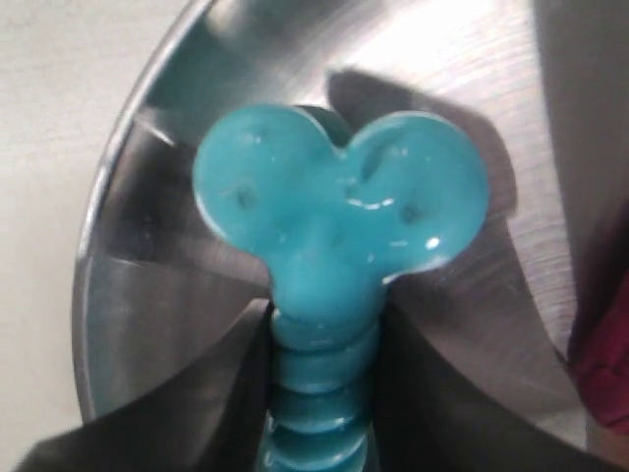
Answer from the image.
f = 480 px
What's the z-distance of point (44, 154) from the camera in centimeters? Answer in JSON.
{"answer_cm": 13.0}

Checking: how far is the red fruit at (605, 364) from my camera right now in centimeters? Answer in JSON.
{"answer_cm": 11.3}

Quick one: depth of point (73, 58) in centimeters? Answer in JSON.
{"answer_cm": 12.2}

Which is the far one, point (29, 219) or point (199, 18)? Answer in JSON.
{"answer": "point (29, 219)"}

